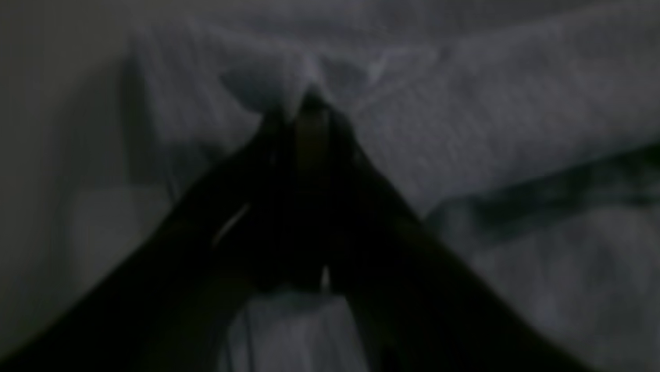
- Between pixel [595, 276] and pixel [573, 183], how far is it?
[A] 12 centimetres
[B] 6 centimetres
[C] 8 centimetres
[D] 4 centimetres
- [D]
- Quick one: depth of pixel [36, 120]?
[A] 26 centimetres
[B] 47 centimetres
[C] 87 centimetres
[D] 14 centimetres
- [D]
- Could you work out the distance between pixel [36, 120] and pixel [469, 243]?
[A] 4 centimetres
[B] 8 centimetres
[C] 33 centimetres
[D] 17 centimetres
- [D]
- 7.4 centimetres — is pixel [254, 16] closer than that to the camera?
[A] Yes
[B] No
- [B]
